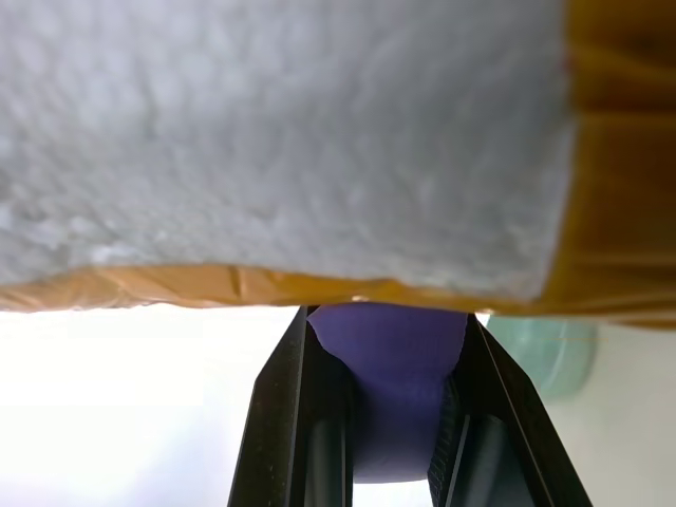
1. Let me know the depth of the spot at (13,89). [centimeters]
4.8 cm
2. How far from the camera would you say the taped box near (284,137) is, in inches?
2.0 in
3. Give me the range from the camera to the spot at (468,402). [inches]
2.4 in
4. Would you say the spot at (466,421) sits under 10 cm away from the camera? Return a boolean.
true
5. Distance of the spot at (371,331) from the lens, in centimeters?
6.2 cm
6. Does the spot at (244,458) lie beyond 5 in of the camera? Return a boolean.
false
